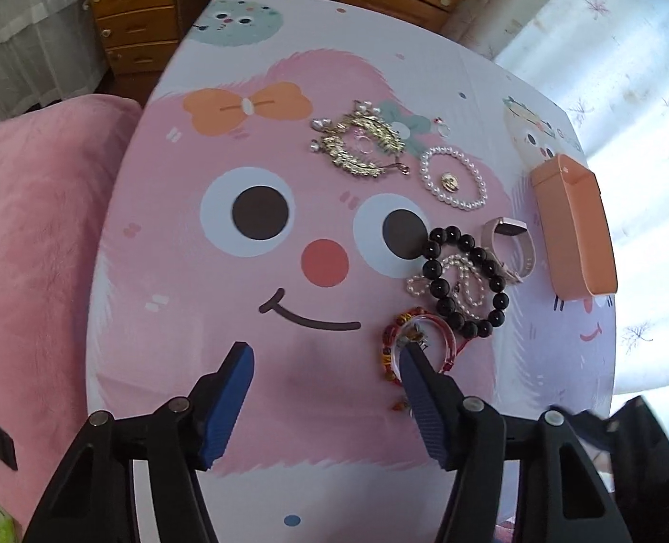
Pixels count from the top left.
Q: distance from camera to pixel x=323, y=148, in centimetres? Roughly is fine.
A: About 22 cm.
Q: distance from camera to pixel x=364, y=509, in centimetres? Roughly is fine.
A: About 18 cm.
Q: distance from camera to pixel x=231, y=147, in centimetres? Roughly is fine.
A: About 21 cm.
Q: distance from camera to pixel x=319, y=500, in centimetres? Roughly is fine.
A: About 17 cm.
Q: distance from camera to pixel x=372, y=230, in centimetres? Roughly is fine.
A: About 22 cm.
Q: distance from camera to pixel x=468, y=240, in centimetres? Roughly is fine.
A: About 23 cm.
